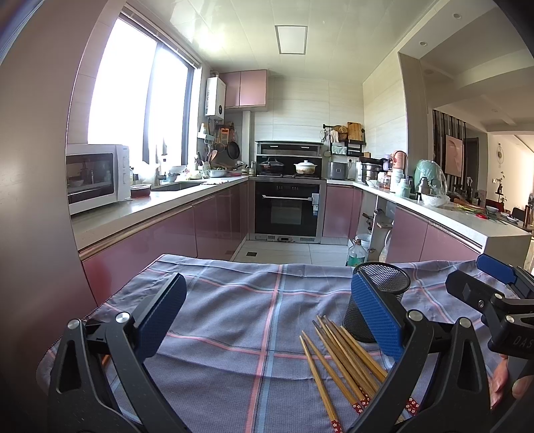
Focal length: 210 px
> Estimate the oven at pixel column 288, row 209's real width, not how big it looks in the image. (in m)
0.845 m
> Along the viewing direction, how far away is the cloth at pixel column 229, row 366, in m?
0.191 m
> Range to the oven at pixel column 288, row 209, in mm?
2387 mm
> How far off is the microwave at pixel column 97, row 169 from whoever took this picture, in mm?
562 mm
